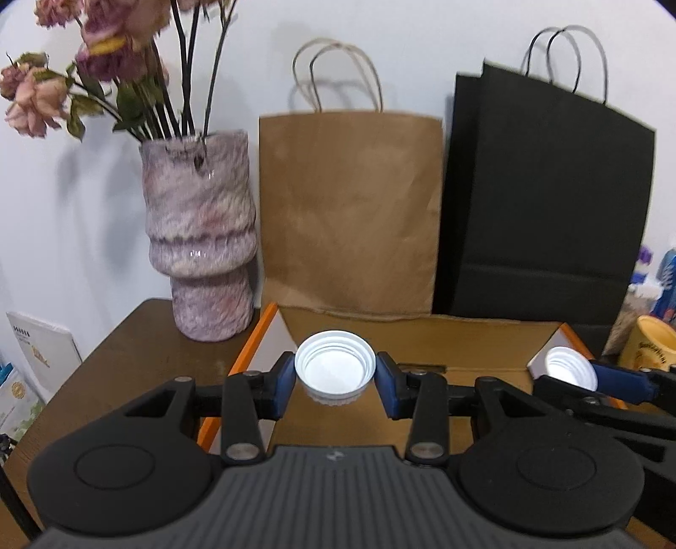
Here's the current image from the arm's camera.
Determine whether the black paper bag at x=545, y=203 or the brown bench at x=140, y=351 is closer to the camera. black paper bag
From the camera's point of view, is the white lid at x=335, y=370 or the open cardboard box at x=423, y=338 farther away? open cardboard box
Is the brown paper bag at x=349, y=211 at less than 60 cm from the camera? Yes.
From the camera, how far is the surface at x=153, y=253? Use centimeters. 30.6
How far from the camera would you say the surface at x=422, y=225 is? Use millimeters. 323
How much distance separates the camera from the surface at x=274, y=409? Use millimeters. 100
